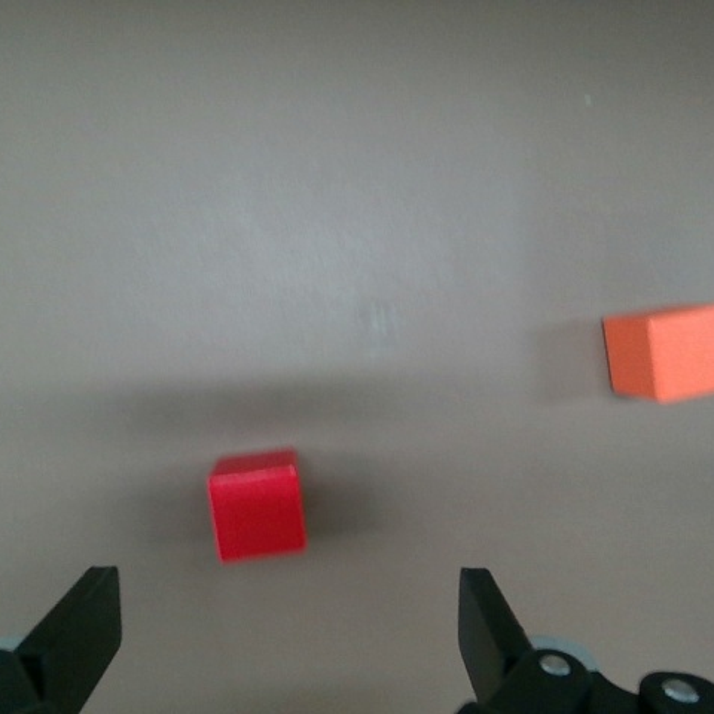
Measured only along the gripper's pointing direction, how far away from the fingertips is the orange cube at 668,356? Roughly 170 mm ahead of the tips.
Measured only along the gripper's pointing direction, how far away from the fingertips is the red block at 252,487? Roughly 152 mm ahead of the tips.
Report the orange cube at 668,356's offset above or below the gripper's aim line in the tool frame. The gripper should go 52 mm up.
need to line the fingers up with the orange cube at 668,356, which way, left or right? The orange cube at 668,356? right.
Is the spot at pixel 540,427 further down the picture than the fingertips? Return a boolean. False.
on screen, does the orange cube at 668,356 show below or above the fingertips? The orange cube at 668,356 appears above the fingertips in the 2D image.
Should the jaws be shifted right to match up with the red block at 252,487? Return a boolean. false
